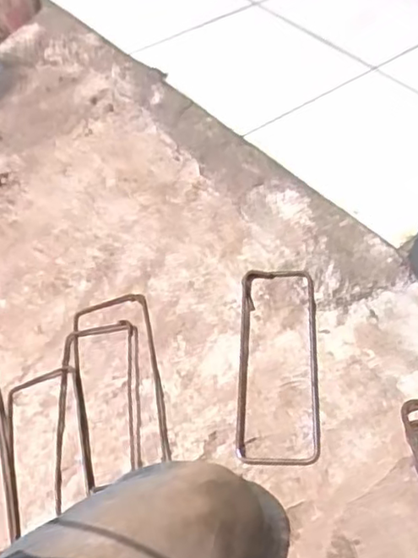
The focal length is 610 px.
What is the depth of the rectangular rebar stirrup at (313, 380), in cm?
74.7
